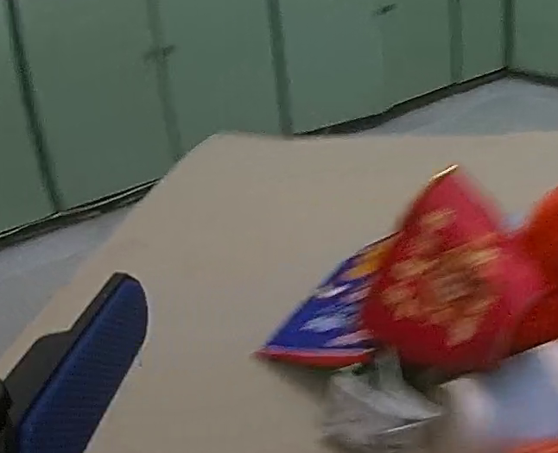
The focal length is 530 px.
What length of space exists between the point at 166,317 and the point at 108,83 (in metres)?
1.321

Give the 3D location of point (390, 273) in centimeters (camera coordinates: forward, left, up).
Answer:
(27.6, -5.8, -2.6)

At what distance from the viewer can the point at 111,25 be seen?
1463mm

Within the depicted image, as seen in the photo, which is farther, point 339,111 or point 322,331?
point 339,111

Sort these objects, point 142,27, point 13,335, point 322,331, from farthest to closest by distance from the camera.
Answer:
point 142,27 > point 13,335 > point 322,331

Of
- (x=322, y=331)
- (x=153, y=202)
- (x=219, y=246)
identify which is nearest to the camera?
(x=322, y=331)

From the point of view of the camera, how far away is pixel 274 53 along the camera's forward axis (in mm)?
1781

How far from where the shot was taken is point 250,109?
1.818 m

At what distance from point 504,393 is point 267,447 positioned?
5.02 inches

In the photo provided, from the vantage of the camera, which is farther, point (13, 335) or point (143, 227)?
point (13, 335)

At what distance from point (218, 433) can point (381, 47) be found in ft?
6.366

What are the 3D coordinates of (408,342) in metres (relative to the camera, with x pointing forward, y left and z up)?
(0.265, -0.065, -0.061)

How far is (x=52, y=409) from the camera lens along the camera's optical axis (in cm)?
8.0

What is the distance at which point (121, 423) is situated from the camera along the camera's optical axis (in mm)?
299

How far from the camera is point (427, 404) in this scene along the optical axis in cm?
24.6

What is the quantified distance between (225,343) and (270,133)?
160.1cm

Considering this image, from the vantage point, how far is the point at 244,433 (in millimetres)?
284

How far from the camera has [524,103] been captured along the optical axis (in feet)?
6.992

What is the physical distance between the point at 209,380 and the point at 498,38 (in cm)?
254.8

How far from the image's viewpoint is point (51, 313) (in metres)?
0.407

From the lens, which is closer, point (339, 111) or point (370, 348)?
point (370, 348)

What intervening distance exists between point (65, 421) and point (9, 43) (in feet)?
5.048

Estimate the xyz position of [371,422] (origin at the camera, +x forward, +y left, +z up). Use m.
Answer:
(0.251, -0.043, -0.099)
